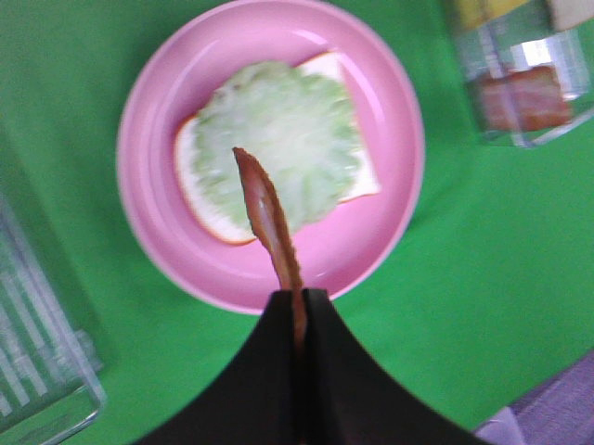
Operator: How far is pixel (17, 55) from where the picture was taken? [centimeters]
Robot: about 28.3 centimetres
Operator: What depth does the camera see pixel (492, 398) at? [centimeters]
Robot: about 40.7 centimetres
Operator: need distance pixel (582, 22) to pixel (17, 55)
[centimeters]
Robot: about 41.9 centimetres
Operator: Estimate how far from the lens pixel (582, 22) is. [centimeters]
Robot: about 37.7 centimetres
